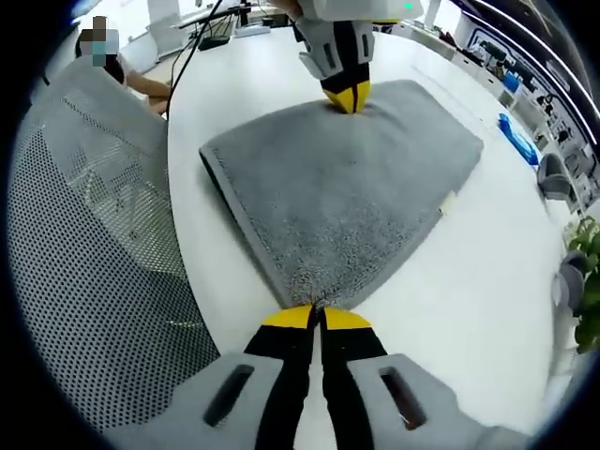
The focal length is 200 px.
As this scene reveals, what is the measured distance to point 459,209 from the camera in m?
0.17

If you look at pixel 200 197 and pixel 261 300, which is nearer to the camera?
pixel 261 300

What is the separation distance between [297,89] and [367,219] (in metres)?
0.21

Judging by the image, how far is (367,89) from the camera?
0.18 metres

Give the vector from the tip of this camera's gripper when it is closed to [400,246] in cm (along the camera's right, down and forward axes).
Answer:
(5.7, -3.5, 1.0)

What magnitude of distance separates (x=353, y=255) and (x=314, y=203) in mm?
47

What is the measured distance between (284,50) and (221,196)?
39.8 centimetres

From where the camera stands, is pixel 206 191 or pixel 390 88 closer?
pixel 206 191

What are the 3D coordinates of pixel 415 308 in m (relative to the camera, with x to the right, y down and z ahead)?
(0.082, 0.071, 0.127)

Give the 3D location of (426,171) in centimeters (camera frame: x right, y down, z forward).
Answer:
(11.6, -4.8, 17.1)

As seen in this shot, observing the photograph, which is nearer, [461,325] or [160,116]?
[461,325]

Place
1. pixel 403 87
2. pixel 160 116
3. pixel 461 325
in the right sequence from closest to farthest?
pixel 461 325
pixel 160 116
pixel 403 87

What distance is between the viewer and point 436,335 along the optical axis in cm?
11.7

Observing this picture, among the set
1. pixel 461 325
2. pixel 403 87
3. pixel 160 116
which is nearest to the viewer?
pixel 461 325

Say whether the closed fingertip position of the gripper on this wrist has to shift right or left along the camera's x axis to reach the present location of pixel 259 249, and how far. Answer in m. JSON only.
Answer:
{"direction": "left", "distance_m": 0.046}

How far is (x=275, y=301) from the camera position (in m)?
0.13

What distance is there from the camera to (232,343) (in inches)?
4.35

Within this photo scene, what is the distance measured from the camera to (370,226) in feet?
0.46

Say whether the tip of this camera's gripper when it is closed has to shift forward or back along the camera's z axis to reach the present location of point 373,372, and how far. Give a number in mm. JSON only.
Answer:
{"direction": "back", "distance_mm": 80}

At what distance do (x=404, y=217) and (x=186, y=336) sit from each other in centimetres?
19.2

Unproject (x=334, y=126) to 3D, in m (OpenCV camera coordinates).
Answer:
(0.024, -0.092, 0.182)

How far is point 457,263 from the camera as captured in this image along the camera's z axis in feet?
0.47

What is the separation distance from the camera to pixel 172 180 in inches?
6.36

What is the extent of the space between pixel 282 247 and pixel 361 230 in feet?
0.19

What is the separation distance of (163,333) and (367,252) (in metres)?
0.16

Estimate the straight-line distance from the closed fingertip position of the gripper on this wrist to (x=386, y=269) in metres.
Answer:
0.05

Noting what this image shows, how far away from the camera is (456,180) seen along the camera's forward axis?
176 mm
